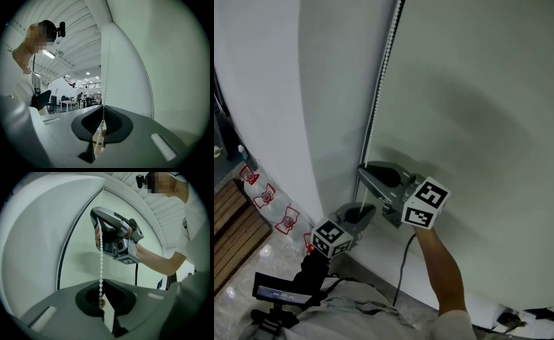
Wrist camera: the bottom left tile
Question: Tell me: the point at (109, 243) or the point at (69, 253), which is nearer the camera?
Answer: point at (109, 243)

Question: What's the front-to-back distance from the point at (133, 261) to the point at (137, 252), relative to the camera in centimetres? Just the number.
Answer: 2.7

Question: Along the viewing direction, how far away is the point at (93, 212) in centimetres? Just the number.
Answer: 9.5

